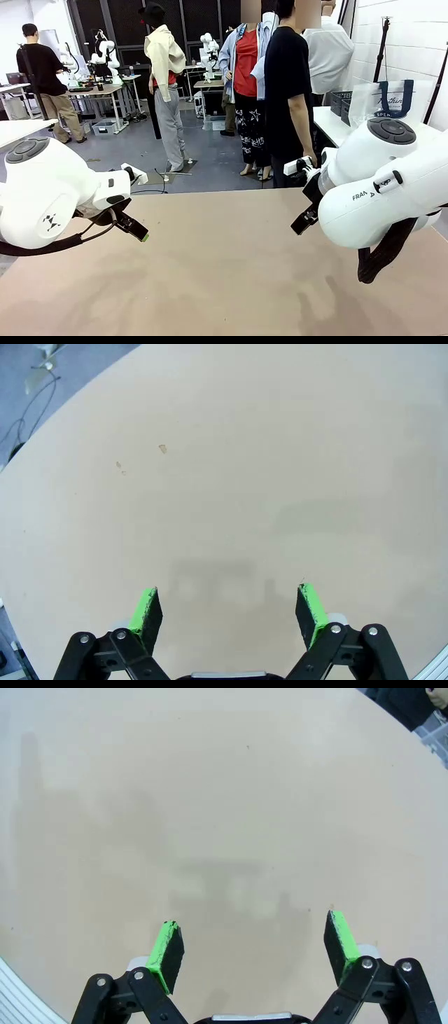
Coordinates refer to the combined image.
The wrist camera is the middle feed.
[INFO] pixel (388, 624) distance to camera: 0.227 m
[INFO] farther from viewpoint pixel (75, 641) vs pixel (211, 589): pixel (211, 589)
[INFO] the tan bench at (231, 449) depth estimate: 0.266 m
